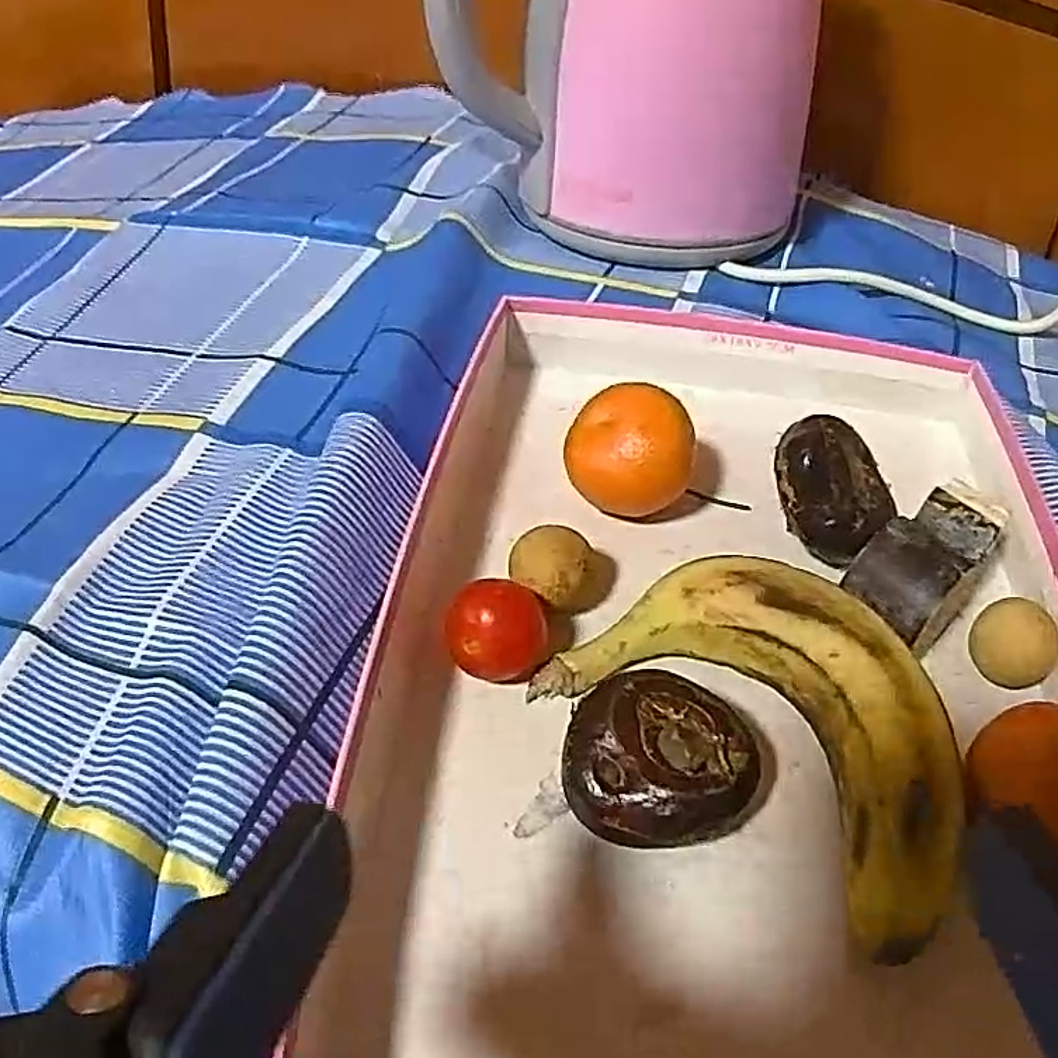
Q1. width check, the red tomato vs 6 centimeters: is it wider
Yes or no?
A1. No

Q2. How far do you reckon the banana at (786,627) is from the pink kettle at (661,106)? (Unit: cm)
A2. Close to 25.3 centimeters.

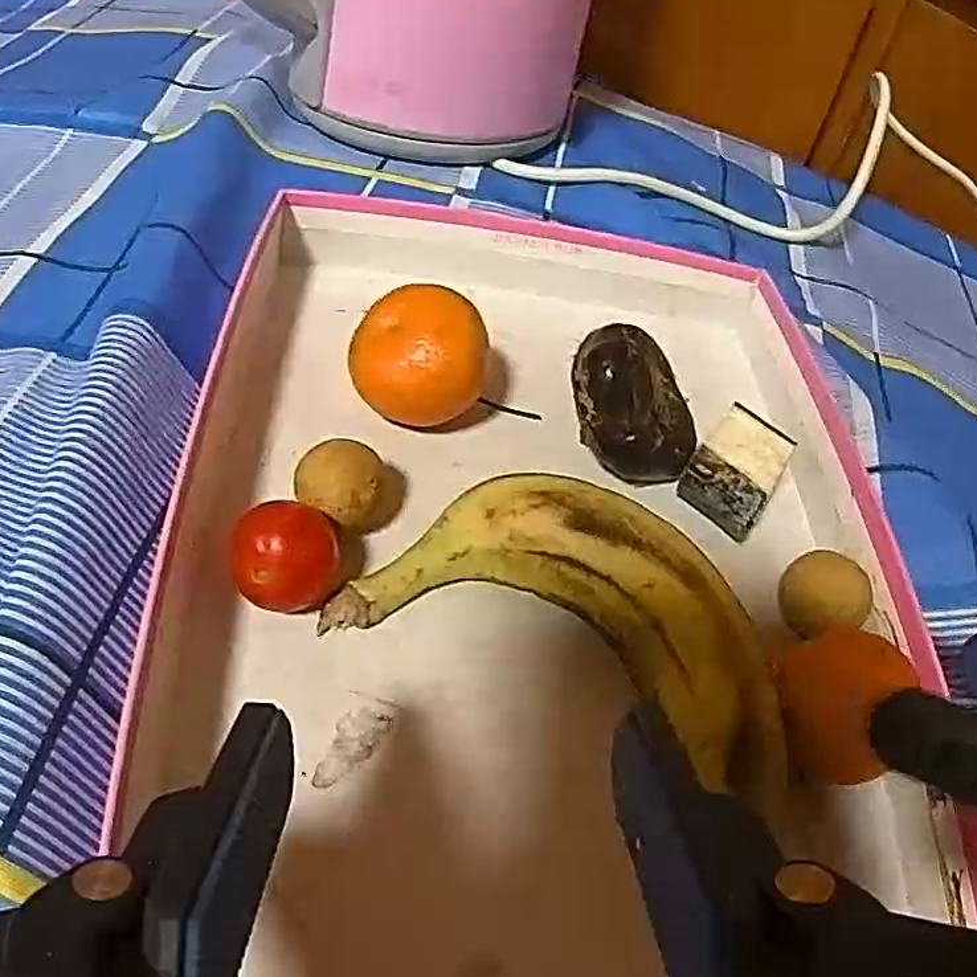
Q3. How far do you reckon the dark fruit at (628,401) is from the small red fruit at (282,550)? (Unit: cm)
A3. Close to 10.4 centimeters.

